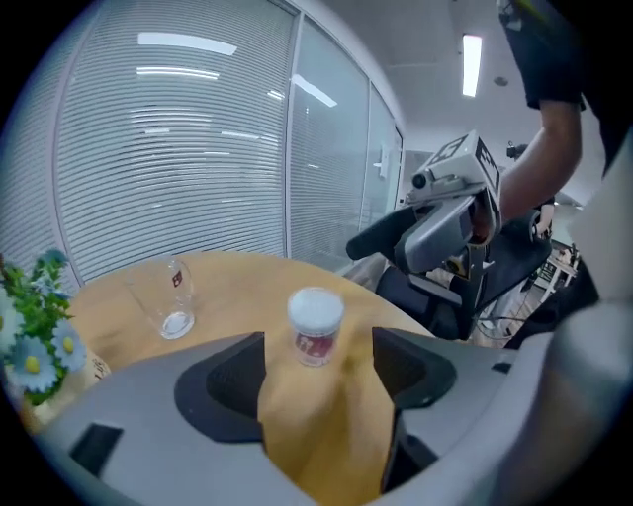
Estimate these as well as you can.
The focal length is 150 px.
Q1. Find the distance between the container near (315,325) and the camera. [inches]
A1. About 5.1 inches.

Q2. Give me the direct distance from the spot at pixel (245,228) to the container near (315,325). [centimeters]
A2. That's roughly 71.9 centimeters.

